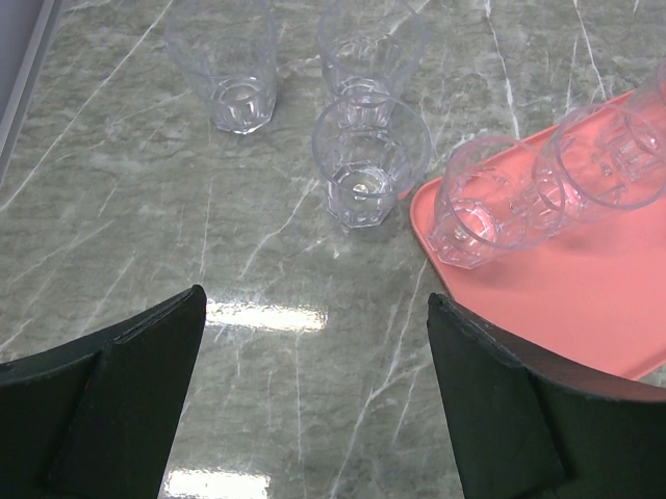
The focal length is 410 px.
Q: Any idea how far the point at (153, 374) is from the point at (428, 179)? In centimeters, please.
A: It comes to 32 centimeters.
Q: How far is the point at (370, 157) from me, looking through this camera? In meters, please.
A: About 0.38 meters.
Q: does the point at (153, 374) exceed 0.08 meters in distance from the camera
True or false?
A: true
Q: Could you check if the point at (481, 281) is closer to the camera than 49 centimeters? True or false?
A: true
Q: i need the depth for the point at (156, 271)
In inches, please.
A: Maybe 14 inches.
